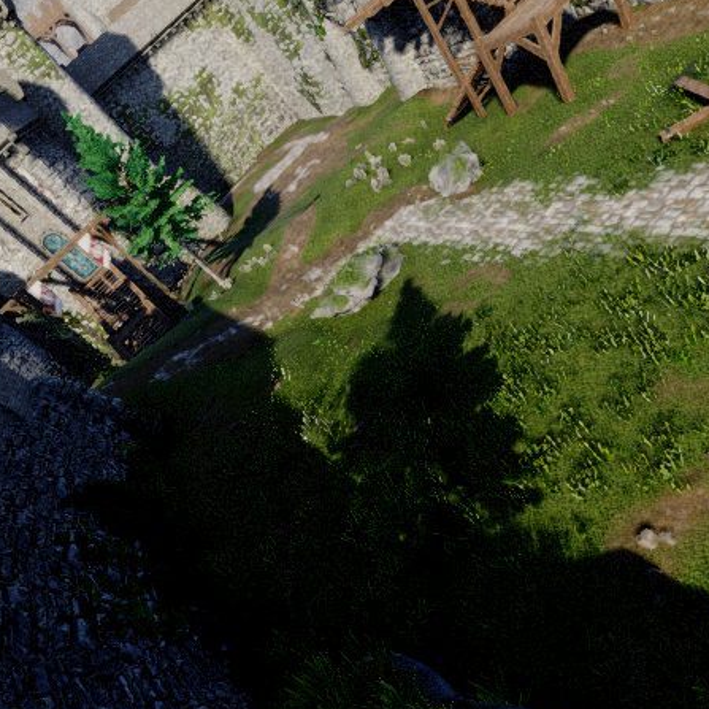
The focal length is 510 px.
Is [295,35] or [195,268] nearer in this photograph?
[195,268]

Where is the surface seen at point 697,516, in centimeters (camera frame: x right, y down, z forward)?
(529, 250, 761)

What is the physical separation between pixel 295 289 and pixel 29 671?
18.9 metres

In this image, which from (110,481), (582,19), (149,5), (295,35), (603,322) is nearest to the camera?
(603,322)

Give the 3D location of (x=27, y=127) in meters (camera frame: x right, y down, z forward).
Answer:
(-22.17, -15.38, 35.63)

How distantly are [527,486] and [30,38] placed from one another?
44.9m

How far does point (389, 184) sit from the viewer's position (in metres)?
25.8

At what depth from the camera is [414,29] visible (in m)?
28.3

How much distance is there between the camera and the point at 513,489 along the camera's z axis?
977 centimetres

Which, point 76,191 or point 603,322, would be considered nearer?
point 603,322

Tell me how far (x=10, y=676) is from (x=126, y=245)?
37095 mm

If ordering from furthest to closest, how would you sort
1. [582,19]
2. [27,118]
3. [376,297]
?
[27,118]
[582,19]
[376,297]

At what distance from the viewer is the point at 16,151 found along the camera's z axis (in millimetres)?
35082

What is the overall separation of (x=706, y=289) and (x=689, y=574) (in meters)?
5.96

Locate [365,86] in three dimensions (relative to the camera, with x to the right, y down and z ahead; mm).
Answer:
(910, -20381, 39388)

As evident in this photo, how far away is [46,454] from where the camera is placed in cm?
1313

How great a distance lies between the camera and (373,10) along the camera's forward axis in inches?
1010

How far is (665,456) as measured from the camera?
8527 millimetres

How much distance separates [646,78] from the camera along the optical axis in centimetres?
1730

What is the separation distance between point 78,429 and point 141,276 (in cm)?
2726

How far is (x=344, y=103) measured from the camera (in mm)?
45109

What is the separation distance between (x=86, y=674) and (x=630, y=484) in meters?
9.21

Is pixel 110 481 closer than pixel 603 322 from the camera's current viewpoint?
No
